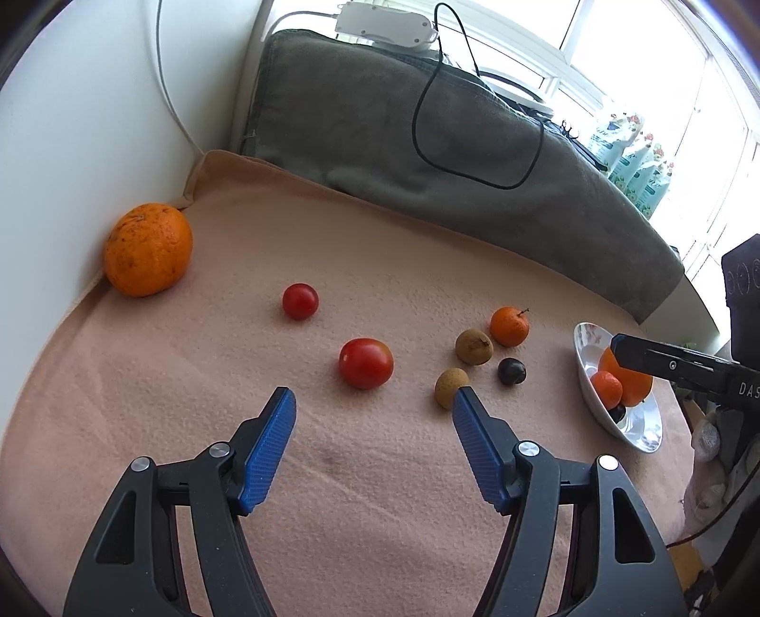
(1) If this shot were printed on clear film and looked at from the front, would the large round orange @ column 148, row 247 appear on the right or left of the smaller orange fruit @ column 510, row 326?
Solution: left
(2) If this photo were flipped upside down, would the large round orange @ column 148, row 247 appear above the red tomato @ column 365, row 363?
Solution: no
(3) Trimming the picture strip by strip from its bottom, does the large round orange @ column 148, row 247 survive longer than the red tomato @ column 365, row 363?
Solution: yes
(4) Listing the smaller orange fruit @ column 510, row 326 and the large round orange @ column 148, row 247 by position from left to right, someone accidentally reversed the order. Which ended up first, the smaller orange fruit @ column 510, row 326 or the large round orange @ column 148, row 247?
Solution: the smaller orange fruit
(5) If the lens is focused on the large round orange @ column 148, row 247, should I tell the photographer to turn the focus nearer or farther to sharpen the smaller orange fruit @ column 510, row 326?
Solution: farther
